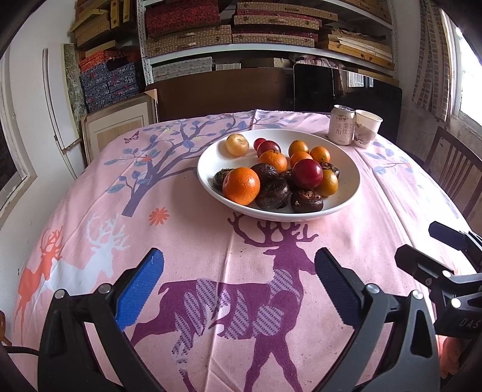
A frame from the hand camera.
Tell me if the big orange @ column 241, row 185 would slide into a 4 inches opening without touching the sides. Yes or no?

yes

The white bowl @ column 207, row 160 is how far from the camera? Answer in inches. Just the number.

11.7

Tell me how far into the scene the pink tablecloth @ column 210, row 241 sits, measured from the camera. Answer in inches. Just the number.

8.2

